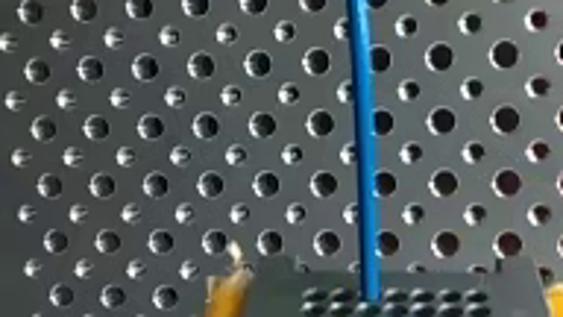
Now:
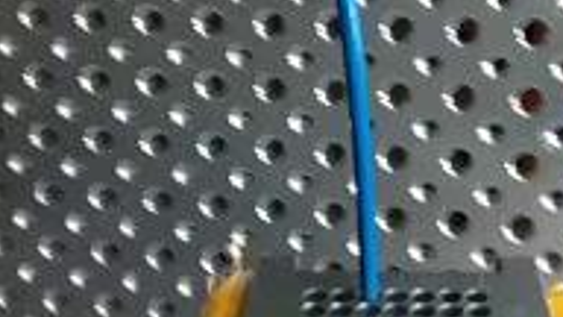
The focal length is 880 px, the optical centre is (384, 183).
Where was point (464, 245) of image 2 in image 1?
out of view
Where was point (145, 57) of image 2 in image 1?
[265, 220]
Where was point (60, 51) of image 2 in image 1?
[181, 217]
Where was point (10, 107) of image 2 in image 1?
[132, 270]
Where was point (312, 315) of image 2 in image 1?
on the gripper
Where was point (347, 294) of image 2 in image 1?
on the gripper
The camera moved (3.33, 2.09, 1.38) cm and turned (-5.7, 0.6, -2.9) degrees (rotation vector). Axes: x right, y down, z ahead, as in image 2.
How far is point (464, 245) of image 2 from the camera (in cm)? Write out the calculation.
Same point in image 1: out of view, so can't triangulate
Estimated depth ≈ 27.7 cm
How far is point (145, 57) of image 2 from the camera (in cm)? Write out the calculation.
Same point in image 1: (265, 220)
Lens distortion: small
Corrected for the turn = (265, 220) rotated by (5.7, -0.6, 2.9) degrees = (256, 126)
Disparity in x = 256 − 145 = 111 px
Pixels from centre = 256 − 384 = -128 px
Depth = (focal length × move right − pixels from centre × move ahead) / disparity = (880 × 3.33 − (-128) × 1.38) / 111 = (2930.4 − (-176.64)) / 111 = 3107.04 / 111 = 28.0 cm
